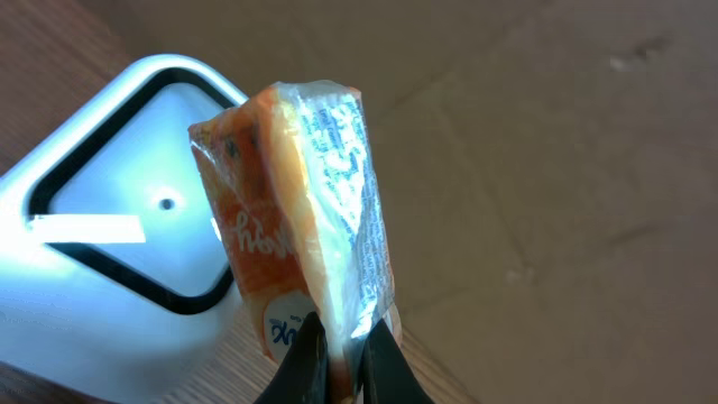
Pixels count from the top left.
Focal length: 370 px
Seen from the camera, the point at 325,372 lies at a depth of 7.7 cm.
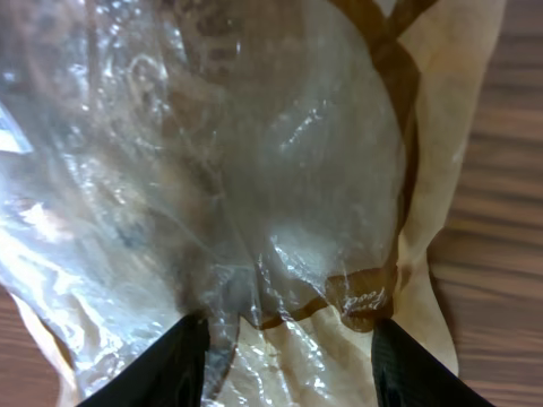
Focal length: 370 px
Seen from the camera, the point at 123,357 lies at a depth of 12.5 cm.
